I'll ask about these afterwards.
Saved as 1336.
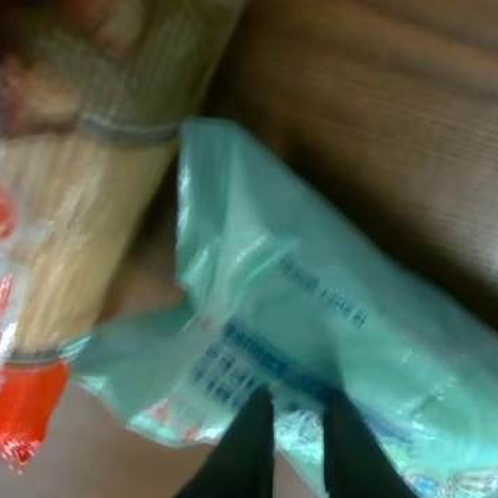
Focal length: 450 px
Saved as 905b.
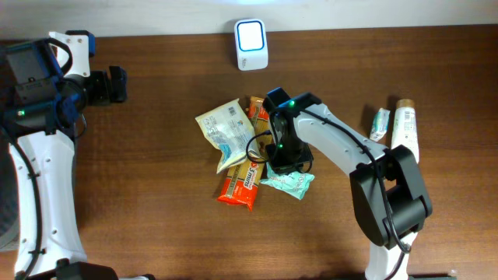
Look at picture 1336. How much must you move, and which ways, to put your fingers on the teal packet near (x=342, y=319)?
1.0 cm right; 1.8 cm up; 0.8 cm forward
